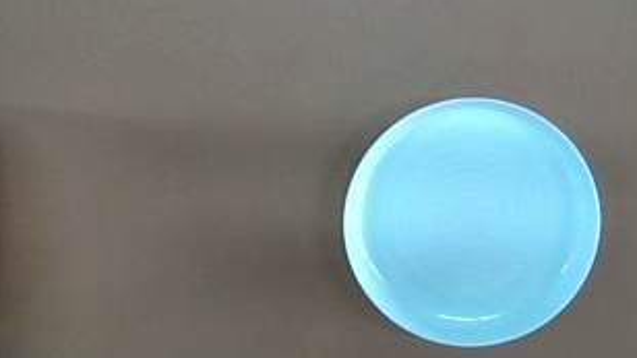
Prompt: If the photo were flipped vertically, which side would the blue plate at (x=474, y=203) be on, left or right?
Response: right

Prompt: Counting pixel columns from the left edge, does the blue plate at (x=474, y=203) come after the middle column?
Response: yes

